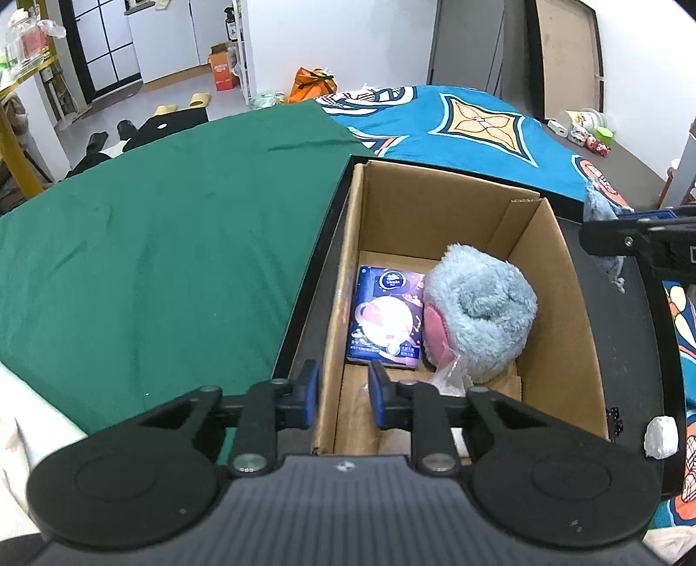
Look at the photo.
Depth estimate for the surface at x=198, y=149, please. [inches] 17.6 in.
Need to know how much deeper the surface at x=385, y=44 is than the surface at x=560, y=308. [inches] 41.3 in.
Looking at this photo, what's the depth of the surface at x=256, y=77, in inches? 47.1 in.
Estimate the true distance between the surface at x=385, y=44 and the surface at x=256, y=77. [inches] 25.2 in.
Estimate the distance that separates the surface at x=117, y=82 and the surface at x=560, y=308. [inches] 135.9 in.
From where this photo was taken, how far away is the surface at x=117, y=82, in inches? 77.5 in.
